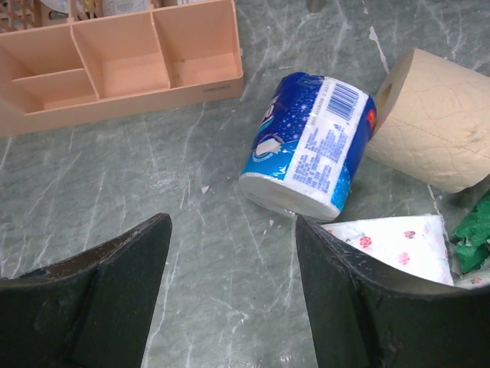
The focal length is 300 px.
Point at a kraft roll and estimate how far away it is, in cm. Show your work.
Pixel: (431, 136)
Opposite edges: (415, 177), (460, 66)
Span in the image = sqrt((460 - 415)**2 + (177 - 66)**2) = 120 px
Actual span ~ 10.9 cm
Depth = focal length * actual span / span in the image = 300 * 10.9 / 120 = 27.2 cm
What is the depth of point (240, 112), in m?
0.369
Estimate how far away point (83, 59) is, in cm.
30.5
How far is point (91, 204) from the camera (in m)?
0.348
